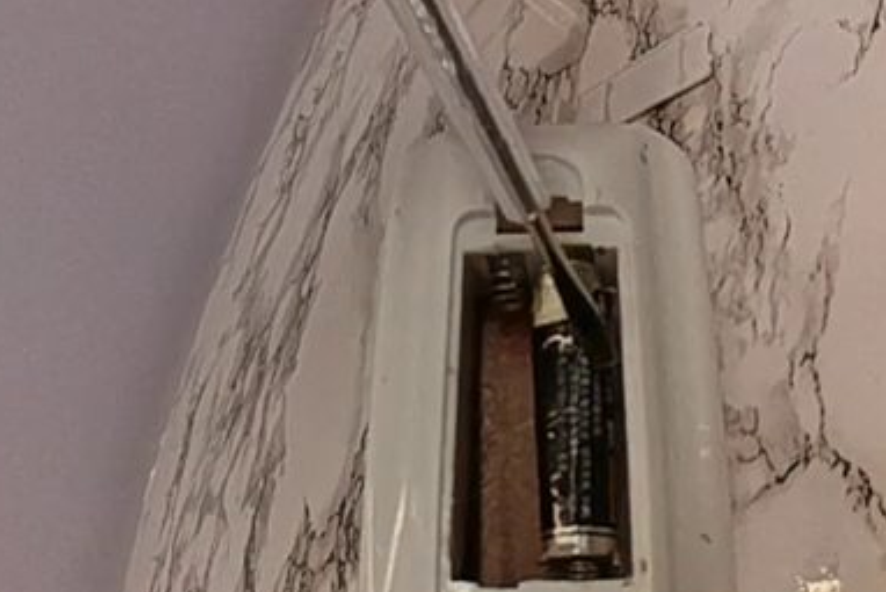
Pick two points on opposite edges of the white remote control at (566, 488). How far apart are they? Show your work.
Physical size ≈ 4.7 cm
Edges: (364, 491), (728, 486)
Apparent size = √((728 − 364)² + (491 − 486)²) = 364 px
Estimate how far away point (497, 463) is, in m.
0.101
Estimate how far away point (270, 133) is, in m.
0.641
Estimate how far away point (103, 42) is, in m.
0.549
